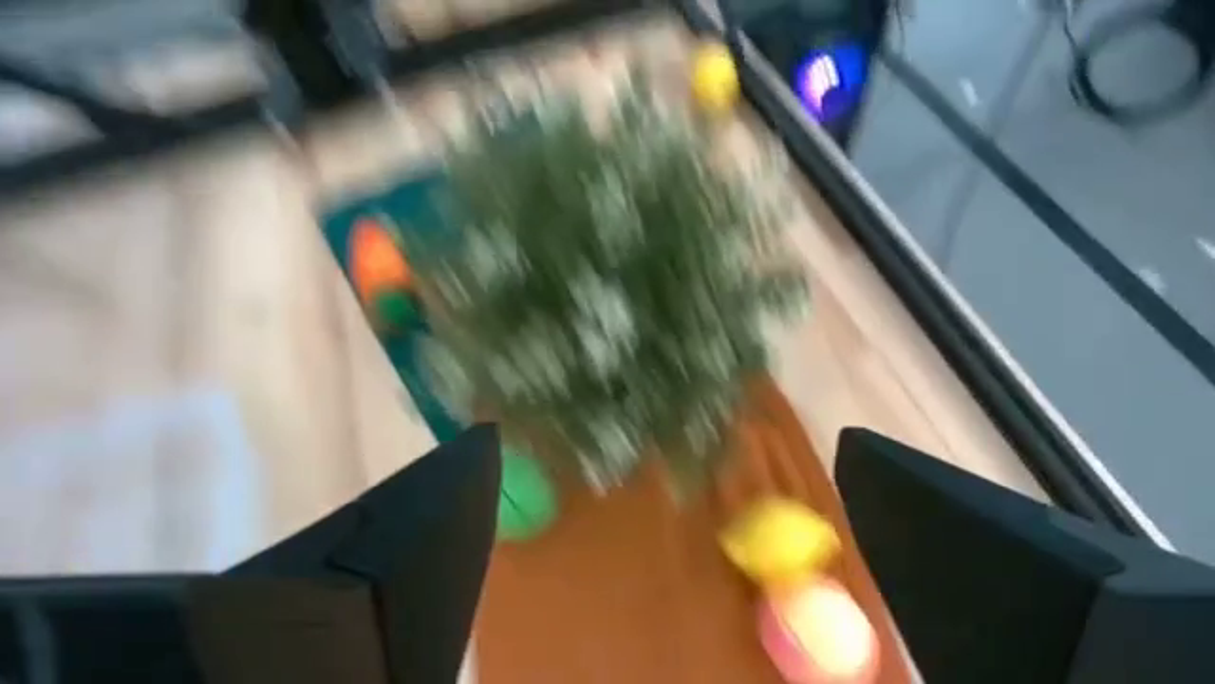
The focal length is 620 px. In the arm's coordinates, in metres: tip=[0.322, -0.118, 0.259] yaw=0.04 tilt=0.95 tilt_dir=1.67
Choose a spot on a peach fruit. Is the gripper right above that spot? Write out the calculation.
Peach fruit: pixel (821, 627)
Going straight down, the gripper lands at: (660, 657)
Gap right in the image ≈ 0.078 m
Gap up in the image ≈ 0.008 m
Image right, in the arm's axes = (cos(yaw), sin(yaw)) = (cos(0.04), sin(0.04)) = (0.999, 0.040)
Image up, in the arm's axes = (-sin(yaw), cos(yaw)) = (-0.040, 0.999)
Move = gap right × image right + gap up × image up = 0.078 × (0.999, 0.040) + 0.008 × (-0.040, 0.999) = (0.078, 0.011) m
Goal = tip + move = (0.322, -0.118) + (0.078, 0.011) = (0.400, -0.107) m
Length of the move = √(0.078² + 0.011²) = 0.079 m
Lined up (within 0.02 m)? 0.079 ≥ 0.02, so no
